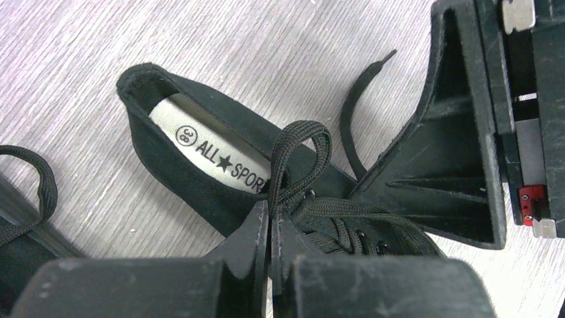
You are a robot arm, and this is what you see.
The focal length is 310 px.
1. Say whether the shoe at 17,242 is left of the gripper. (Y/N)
Y
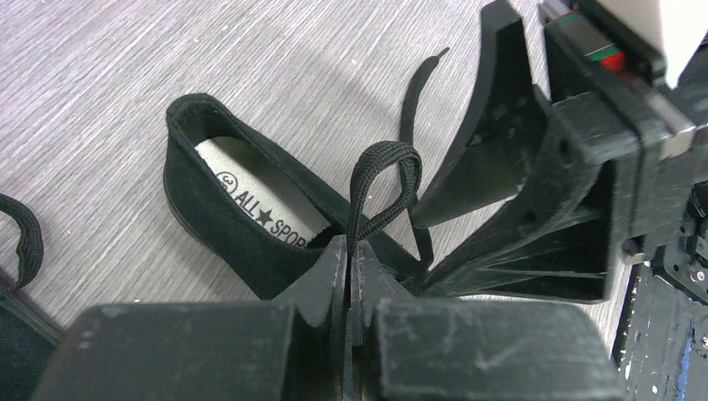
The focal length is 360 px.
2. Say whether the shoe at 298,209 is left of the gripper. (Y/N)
Y
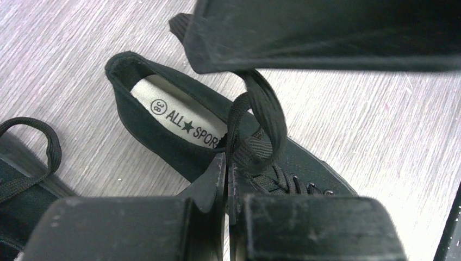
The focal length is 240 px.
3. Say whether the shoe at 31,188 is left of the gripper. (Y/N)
Y
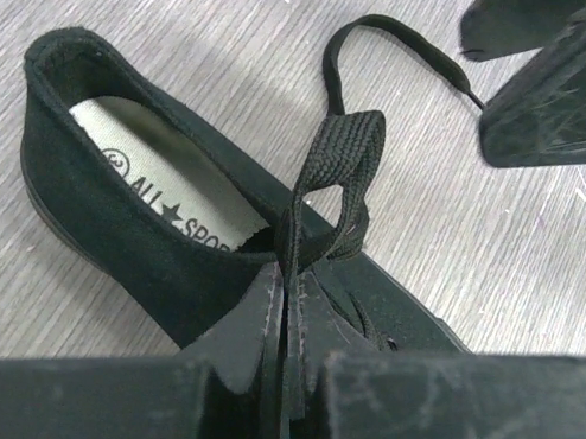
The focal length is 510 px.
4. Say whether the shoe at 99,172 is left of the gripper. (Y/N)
Y
